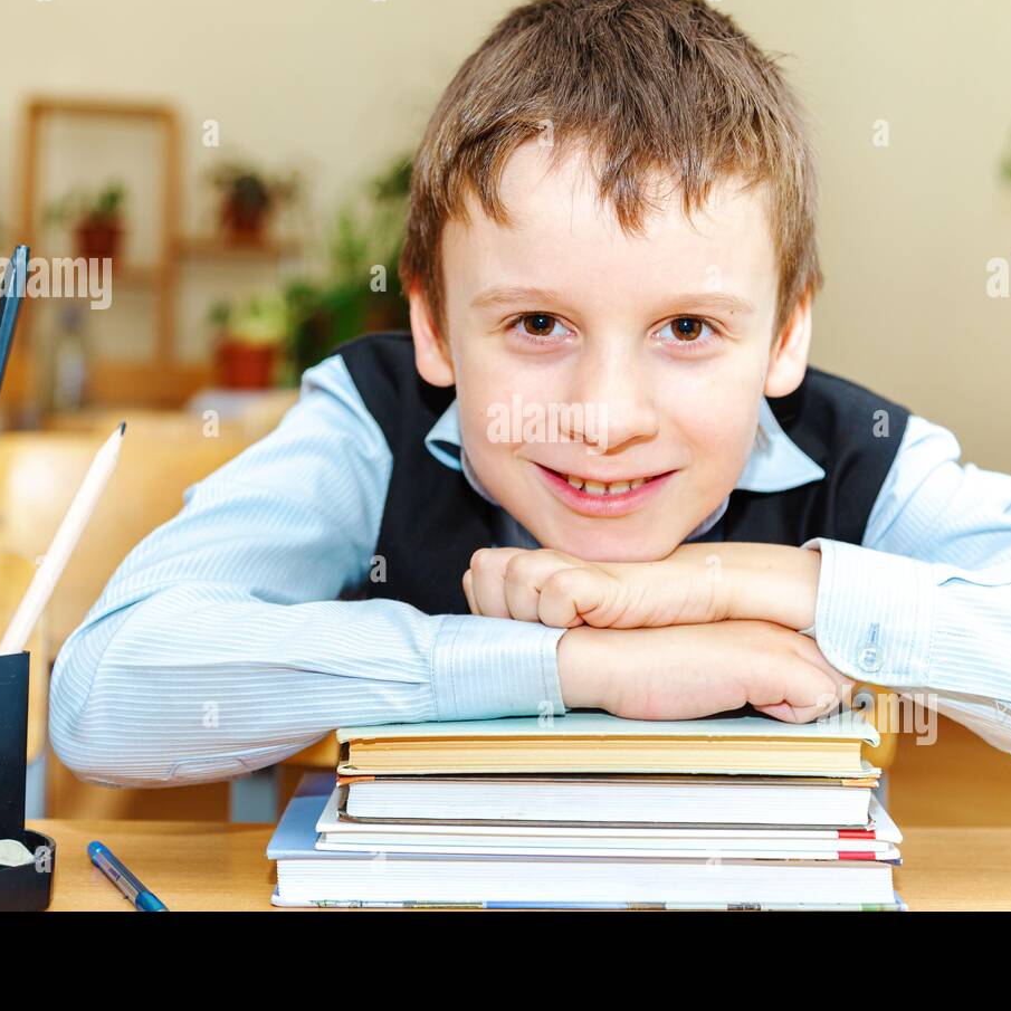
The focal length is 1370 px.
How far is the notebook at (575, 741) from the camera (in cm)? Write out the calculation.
Edge pixels: (336, 741), (879, 741)
Physical size across the line of sight ≈ 22.9 cm
Apparent size = 879 - 336 = 543 px
Depth = focal length · physical size / apparent size = 1370 · 22.9 / 543 = 57.8 cm
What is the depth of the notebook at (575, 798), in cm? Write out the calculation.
Edge pixels: (346, 798), (870, 805)
Physical size across the line of sight ≈ 22.4 cm
Apparent size = √((870 - 346)² + (805 - 798)²) = 524 px
Depth = focal length · physical size / apparent size = 1370 · 22.4 / 524 = 58.6 cm
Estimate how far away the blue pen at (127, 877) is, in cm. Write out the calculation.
Edge pixels: (88, 844), (157, 912)
Physical size across the line of sight ≈ 4.5 cm
Apparent size = √((157 - 88)² + (912 - 844)²) = 97 px
Depth = focal length · physical size / apparent size = 1370 · 4.5 / 97 = 63.6 cm
